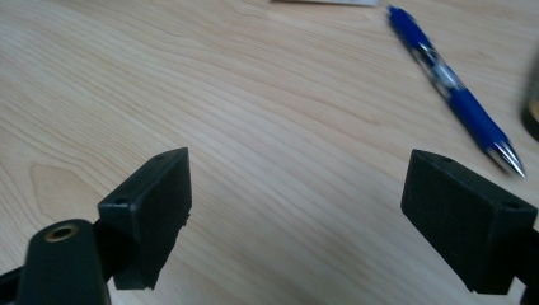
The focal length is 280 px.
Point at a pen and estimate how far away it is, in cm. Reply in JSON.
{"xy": [445, 81], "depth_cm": 16.3}
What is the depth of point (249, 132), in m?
0.16
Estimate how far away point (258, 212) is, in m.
0.13
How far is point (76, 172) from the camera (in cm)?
14.8
